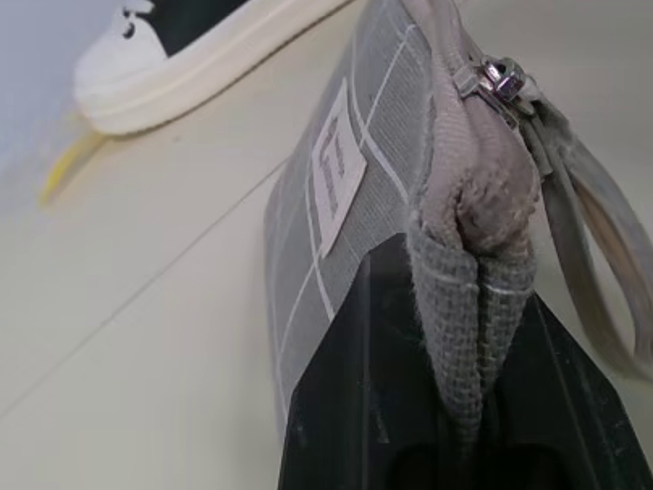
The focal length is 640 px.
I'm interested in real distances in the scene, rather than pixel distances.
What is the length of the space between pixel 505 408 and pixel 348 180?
79mm

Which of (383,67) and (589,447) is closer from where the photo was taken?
(589,447)

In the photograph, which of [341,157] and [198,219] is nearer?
[341,157]

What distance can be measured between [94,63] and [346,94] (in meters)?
0.332

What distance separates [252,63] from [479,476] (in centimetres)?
38.0

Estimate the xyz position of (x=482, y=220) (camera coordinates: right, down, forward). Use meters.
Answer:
(0.016, -0.002, 0.064)

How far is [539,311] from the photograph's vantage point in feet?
0.231

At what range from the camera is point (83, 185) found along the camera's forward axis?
45.0 cm

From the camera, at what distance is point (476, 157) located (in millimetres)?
68

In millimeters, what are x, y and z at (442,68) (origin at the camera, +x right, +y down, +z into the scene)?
(18, -27, 97)

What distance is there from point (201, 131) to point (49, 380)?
171 millimetres

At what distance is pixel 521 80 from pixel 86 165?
16.89 inches

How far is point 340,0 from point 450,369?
1.281 feet

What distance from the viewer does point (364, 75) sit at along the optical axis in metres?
0.135

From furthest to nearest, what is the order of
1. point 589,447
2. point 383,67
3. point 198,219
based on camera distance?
point 198,219, point 383,67, point 589,447

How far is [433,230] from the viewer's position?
0.064 metres

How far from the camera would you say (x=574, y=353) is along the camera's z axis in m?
0.066

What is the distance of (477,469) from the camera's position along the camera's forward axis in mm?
63

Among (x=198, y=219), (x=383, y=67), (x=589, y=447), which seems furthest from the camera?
(x=198, y=219)

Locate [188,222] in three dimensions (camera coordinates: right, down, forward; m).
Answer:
(-0.066, -0.011, 0.314)

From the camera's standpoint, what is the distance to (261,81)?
39.6cm

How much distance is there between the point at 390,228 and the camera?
0.113 metres

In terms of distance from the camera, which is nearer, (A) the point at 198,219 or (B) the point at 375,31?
(B) the point at 375,31
